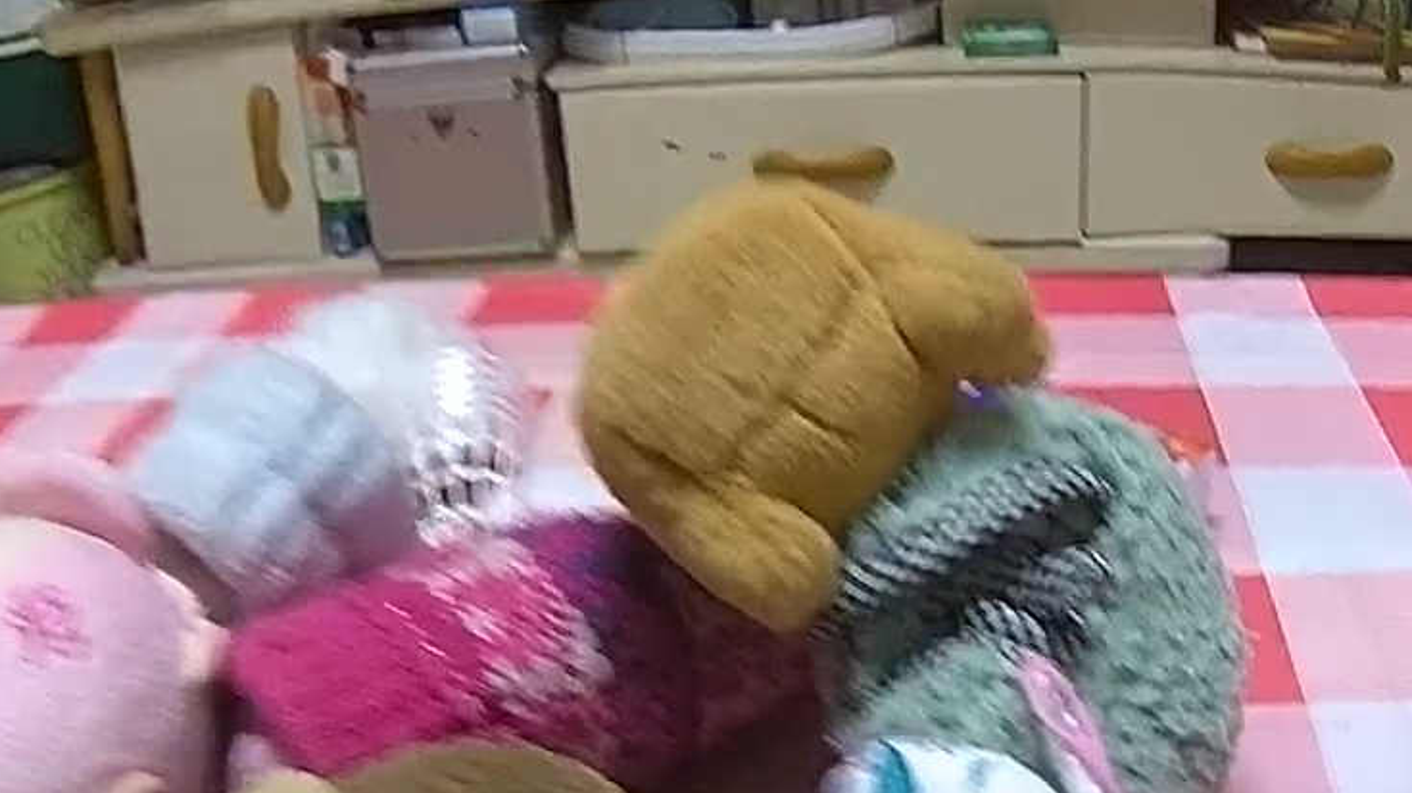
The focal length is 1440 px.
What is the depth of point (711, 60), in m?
1.303
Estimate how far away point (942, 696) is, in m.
0.223
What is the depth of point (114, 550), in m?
0.225
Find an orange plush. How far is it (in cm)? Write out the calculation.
Pixel: (790, 342)
Edge pixels: (644, 530), (923, 226)
Apparent size = sqrt((923 - 644)^2 + (530 - 226)^2) = 413 px
Actual size: about 6.6 cm
Depth = focal length * actual size / apparent size = 1440 * 6.6 / 413 = 23.0 cm
